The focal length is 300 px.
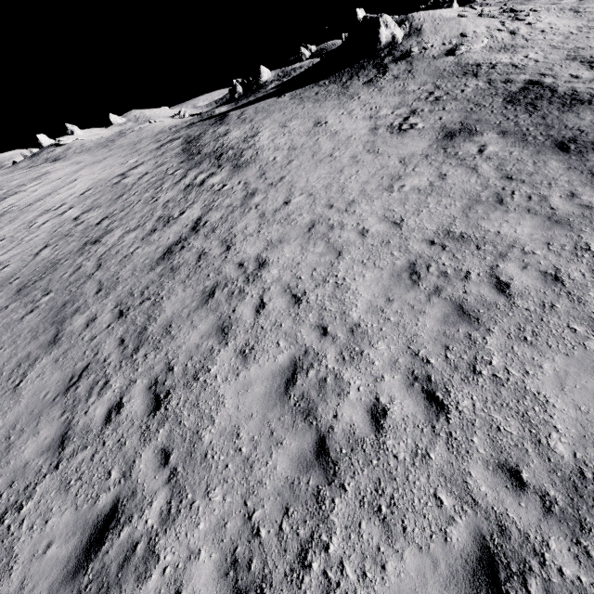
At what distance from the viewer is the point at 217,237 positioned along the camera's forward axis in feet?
37.9

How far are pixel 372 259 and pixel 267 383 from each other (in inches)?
178

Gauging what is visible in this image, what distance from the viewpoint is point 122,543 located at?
482 centimetres

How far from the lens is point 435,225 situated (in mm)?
8828

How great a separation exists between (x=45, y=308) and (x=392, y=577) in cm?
1286

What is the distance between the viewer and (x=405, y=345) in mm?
6211

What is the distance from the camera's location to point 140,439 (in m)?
6.11

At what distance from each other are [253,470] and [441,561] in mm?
2951

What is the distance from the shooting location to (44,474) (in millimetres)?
6016

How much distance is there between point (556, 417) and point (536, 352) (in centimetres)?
123

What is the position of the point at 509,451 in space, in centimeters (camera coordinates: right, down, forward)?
(318, 232, 446)

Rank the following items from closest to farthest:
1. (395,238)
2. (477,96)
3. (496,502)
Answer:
(496,502) → (395,238) → (477,96)

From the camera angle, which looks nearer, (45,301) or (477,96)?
(45,301)

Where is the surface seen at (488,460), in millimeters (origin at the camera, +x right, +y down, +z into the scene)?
(2864, 2448, 4438)

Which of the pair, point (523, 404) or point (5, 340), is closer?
point (523, 404)

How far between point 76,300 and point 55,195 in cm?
1647

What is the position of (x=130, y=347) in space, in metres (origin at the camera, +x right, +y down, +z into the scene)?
(-4.61, 1.40, 8.22)

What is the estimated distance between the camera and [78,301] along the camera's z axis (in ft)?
34.9

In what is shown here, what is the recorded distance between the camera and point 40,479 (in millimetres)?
5961

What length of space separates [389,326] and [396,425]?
87.9 inches

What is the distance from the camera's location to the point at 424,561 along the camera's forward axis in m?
3.81

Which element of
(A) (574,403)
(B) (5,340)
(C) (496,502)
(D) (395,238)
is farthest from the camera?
(B) (5,340)

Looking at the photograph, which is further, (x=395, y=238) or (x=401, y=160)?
(x=401, y=160)
